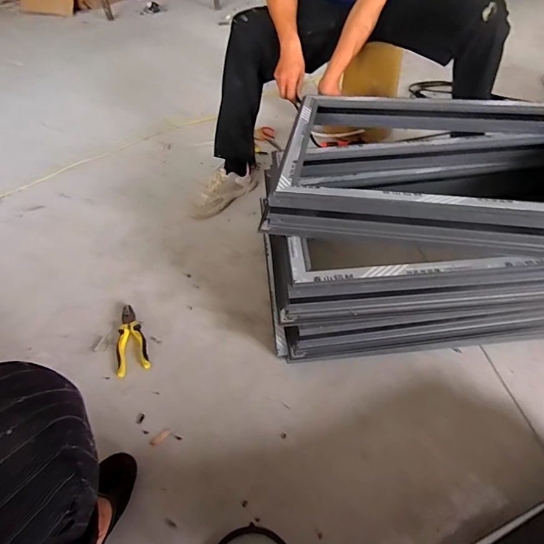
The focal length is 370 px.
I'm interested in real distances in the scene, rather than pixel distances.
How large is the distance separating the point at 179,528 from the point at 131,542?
76mm

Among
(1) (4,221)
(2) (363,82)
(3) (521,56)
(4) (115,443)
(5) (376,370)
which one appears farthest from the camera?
(3) (521,56)

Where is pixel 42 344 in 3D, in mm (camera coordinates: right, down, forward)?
(-546, 171, 877)

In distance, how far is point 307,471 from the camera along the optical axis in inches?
25.72

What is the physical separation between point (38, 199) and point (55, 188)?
64 mm

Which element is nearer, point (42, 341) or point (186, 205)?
point (42, 341)

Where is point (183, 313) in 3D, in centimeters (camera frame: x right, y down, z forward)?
(-21.8, 10.2, 91.0)

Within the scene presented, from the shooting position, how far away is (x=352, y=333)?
70.7 centimetres

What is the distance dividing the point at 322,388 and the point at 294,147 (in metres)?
0.526

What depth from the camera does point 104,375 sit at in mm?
791

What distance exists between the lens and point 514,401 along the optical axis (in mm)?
709

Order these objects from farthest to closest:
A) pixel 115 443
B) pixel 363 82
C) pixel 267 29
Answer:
pixel 363 82
pixel 267 29
pixel 115 443

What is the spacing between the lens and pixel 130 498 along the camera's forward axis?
63.2 cm

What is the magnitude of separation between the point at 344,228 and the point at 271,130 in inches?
38.53

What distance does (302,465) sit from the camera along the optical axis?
2.164ft

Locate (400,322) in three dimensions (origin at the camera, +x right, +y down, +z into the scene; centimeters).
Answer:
(24.8, 9.7, 71.4)

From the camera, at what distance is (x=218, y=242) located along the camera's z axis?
3.593 feet

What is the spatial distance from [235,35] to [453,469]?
1.172 metres

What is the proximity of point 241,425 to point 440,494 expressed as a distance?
0.358 meters

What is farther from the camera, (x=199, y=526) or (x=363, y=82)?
(x=363, y=82)

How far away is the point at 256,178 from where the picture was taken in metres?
1.253

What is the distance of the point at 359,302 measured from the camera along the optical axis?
67.1cm
